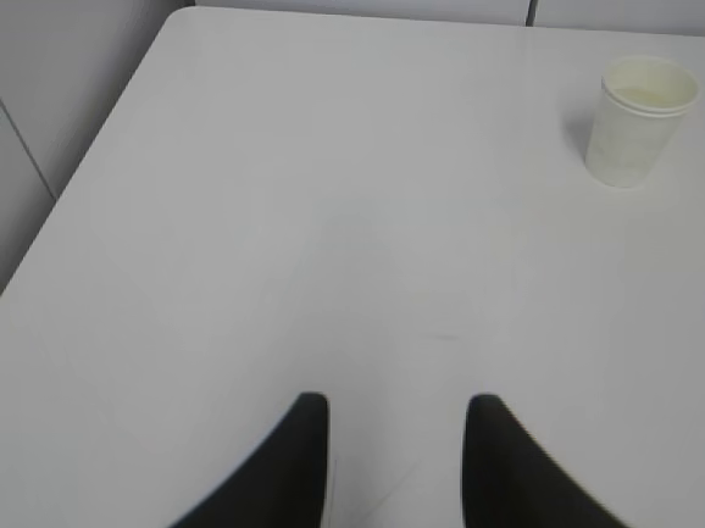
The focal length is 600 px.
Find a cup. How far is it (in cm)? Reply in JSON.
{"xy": [649, 92], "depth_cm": 49.6}
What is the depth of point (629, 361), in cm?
39.6
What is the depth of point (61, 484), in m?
0.35
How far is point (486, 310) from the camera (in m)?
0.42
